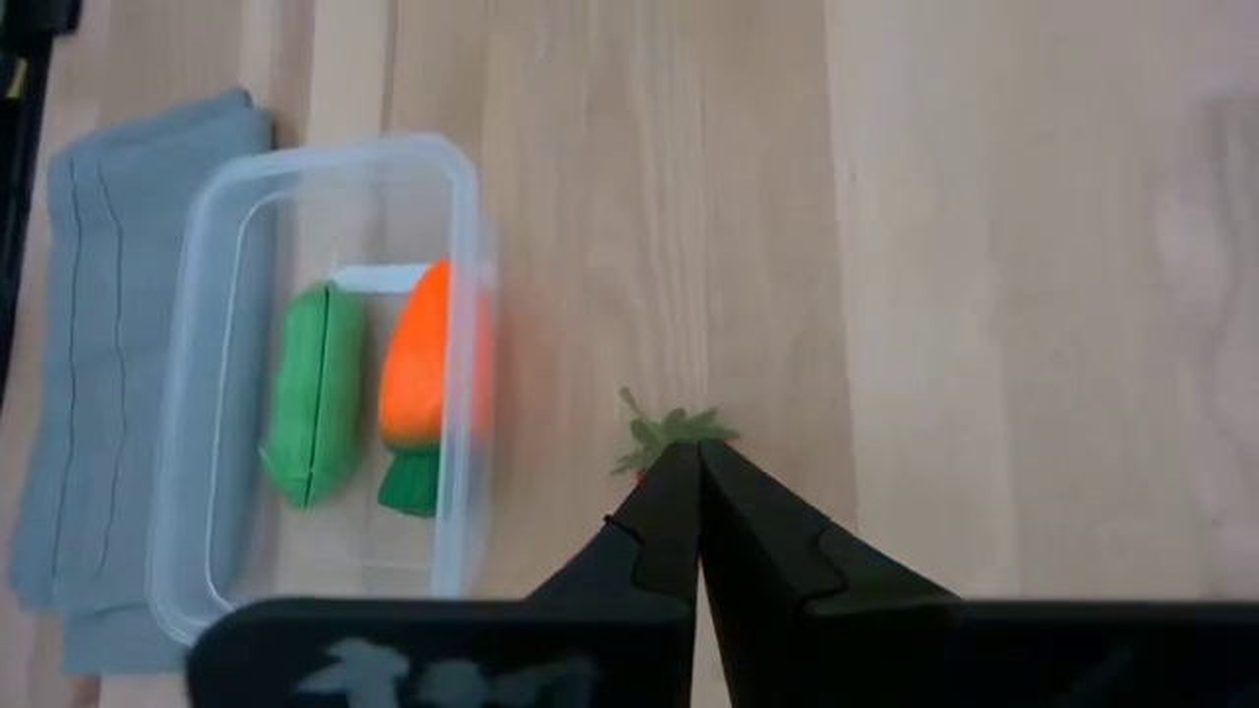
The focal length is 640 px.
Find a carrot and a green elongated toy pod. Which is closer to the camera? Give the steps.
Carrot: pixel (414, 376), depth ≈ 21.8 cm
Green elongated toy pod: pixel (317, 392), depth ≈ 24.3 cm
Compare the depths: 21.8 < 24.3
Closer: carrot
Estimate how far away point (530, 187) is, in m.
0.262
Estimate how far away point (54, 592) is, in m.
0.287
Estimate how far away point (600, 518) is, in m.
0.235
